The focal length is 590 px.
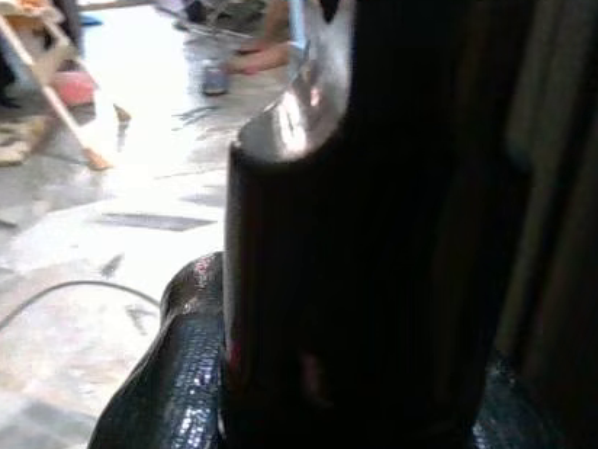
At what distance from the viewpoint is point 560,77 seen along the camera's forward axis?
2.324ft

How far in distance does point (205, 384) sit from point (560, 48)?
2.398 ft

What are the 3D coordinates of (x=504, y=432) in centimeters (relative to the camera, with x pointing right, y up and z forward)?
(2.1, -2.1, 6.0)

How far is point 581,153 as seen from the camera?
763mm

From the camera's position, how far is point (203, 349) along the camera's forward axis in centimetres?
6.6

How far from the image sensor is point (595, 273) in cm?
83.4

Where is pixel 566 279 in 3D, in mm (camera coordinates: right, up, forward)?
(378, -79, 843)

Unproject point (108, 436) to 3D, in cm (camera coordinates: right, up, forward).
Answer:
(-2.0, -2.2, 5.9)

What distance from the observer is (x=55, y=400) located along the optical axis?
42.94 inches

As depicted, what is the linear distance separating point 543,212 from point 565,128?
0.12 meters

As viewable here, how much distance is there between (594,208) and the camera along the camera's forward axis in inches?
31.09

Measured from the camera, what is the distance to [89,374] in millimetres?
1152

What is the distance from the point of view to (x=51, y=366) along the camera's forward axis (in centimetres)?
117.2

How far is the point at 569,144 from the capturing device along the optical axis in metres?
0.77
